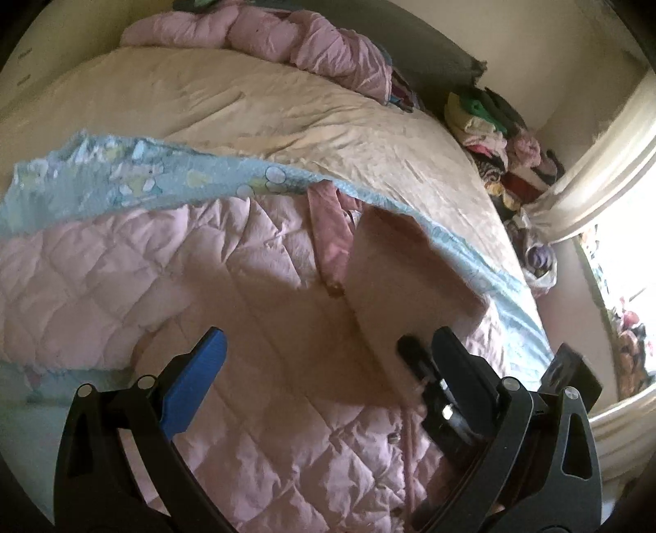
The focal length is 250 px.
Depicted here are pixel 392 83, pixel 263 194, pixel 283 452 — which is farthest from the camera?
pixel 392 83

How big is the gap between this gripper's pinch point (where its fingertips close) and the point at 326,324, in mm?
148

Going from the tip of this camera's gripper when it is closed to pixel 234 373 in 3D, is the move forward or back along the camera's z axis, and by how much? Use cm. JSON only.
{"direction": "forward", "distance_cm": 7.2}

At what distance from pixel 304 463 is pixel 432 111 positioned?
6.585 ft

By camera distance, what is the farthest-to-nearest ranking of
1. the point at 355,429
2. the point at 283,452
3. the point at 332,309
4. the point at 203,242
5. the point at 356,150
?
1. the point at 356,150
2. the point at 332,309
3. the point at 203,242
4. the point at 355,429
5. the point at 283,452

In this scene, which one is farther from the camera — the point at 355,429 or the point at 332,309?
the point at 332,309

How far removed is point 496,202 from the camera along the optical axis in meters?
1.383

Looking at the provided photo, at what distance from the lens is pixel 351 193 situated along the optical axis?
1.403 feet

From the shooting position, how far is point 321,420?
0.687 feet

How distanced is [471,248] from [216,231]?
1.847 ft

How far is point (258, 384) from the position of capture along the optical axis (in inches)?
8.14

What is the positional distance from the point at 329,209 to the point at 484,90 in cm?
174.8

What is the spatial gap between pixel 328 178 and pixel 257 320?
281 mm

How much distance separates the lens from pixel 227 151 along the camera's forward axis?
388 mm

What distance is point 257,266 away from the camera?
27.0cm

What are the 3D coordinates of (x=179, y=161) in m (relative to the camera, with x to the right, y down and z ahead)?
(-0.228, -0.154, 0.318)

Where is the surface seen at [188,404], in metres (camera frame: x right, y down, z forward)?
(-0.049, 0.051, 0.069)

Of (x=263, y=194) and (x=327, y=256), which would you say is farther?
(x=263, y=194)

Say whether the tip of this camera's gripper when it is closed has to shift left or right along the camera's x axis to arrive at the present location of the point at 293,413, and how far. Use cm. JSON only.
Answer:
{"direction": "left", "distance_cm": 3.2}

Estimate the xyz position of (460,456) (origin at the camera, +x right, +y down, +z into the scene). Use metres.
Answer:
(0.073, 0.108, 0.093)

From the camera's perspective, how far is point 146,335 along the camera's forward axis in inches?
6.92

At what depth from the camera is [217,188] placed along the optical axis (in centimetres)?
32.4

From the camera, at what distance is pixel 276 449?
6.83 inches

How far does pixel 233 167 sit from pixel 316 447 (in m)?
0.378

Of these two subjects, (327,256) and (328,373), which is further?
(327,256)

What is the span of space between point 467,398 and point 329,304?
0.740ft

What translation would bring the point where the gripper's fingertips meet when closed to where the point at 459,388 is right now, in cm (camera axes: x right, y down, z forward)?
(5.0, 1.3, -5.3)
